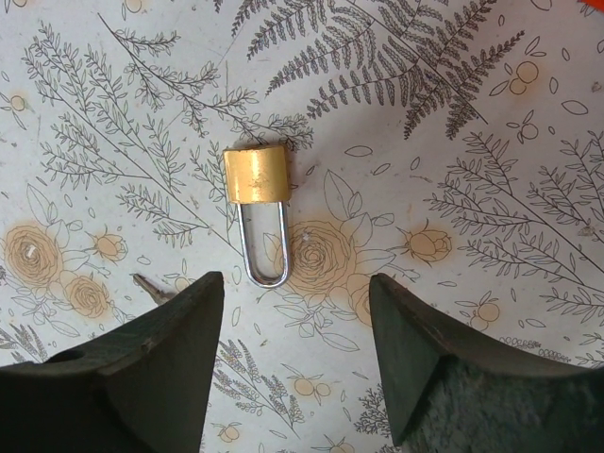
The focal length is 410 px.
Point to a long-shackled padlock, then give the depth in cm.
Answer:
(256, 175), 18.8 cm

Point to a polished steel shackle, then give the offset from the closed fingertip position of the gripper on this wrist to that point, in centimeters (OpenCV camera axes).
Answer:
(264, 247), offset (-1.7, -0.9, 6.3)

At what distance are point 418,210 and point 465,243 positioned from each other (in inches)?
1.05

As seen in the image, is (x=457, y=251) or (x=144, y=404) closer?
(x=144, y=404)

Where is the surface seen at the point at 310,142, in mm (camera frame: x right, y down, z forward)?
(4, -39, 193)

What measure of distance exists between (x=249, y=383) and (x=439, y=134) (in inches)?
6.66

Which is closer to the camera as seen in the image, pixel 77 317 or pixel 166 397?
pixel 166 397

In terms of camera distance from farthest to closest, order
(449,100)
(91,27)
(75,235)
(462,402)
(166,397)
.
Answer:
(75,235), (91,27), (449,100), (166,397), (462,402)

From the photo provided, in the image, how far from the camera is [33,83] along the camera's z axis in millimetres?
213

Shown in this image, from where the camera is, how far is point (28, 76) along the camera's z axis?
21.2cm

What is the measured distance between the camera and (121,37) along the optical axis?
19.7 centimetres

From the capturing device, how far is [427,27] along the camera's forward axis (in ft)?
0.563

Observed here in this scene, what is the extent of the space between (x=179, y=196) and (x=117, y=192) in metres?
0.037

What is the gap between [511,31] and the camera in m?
0.166

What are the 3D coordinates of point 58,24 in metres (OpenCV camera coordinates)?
(-0.122, -0.101, 0.202)

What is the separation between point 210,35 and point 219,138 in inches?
1.85

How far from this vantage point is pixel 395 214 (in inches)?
7.64

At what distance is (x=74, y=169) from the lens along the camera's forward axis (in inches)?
8.70

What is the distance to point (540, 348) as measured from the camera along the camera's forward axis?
19.7cm
